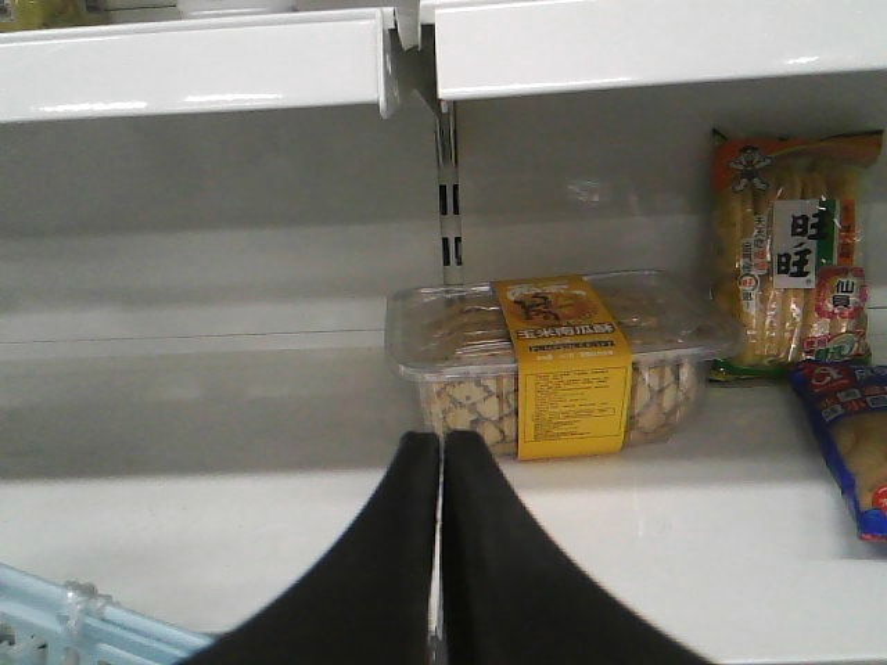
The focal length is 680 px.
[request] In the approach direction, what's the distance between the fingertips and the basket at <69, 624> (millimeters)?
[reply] about 102 mm
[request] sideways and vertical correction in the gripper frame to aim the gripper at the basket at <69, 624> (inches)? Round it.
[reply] 6 in left / 5 in down
